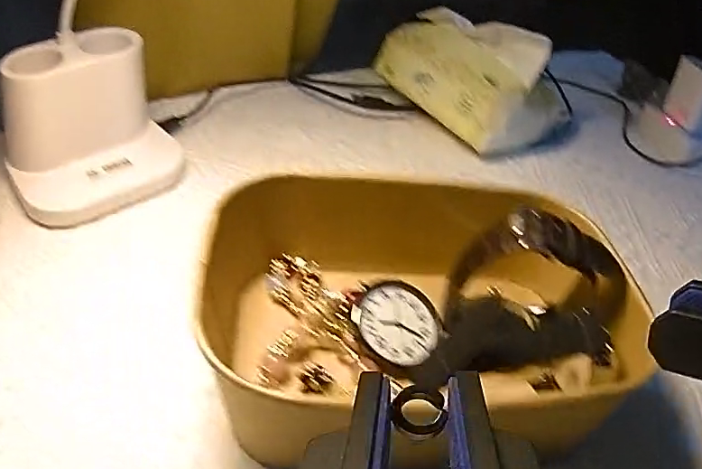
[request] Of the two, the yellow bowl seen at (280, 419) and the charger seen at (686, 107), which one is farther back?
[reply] The charger.
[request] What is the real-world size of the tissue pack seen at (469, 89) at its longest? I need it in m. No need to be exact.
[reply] 0.14 metres.
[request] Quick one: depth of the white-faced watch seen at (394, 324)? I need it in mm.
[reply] 222 millimetres.
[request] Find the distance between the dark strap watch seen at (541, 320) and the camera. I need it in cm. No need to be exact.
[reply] 20 centimetres.
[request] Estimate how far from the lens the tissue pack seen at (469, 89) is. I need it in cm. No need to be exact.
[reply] 36 centimetres.
